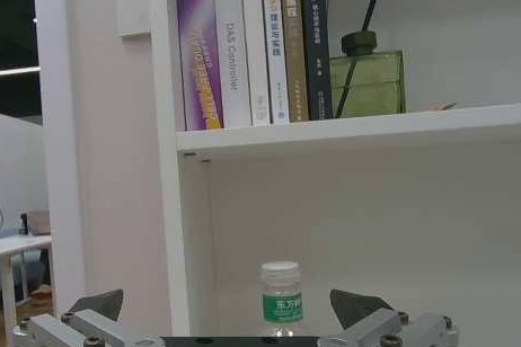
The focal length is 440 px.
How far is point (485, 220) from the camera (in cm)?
62.6
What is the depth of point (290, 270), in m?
0.451
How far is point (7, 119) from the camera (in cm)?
509.0
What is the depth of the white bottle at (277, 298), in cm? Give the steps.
Physical span ≈ 3.8 cm
Edge pixels: (263, 299), (300, 298)
Apparent span = √((300 - 263)² + (299 - 298)²) = 37 px
Depth = focal length × physical span / apparent span = 440 × 3.8 / 37 = 45.2 cm
